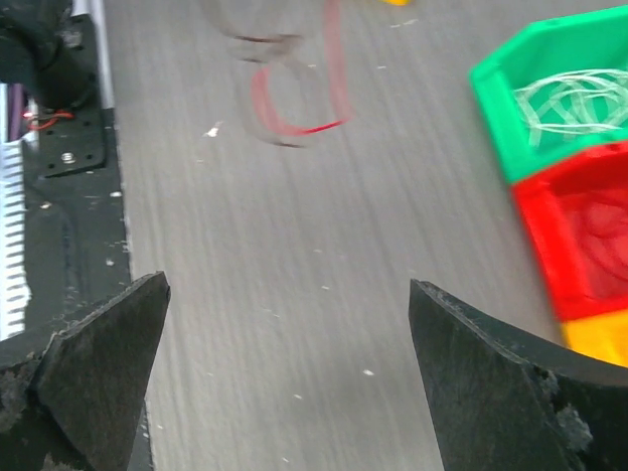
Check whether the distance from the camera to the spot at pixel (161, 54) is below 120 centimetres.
yes

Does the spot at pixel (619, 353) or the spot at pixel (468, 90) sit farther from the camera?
I'd go with the spot at pixel (468, 90).

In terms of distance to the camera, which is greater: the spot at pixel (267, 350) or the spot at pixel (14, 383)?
The spot at pixel (267, 350) is further away.

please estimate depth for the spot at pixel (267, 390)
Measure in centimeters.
36.6 centimetres, roughly.

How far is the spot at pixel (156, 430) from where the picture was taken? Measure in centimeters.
35.8 centimetres or so.

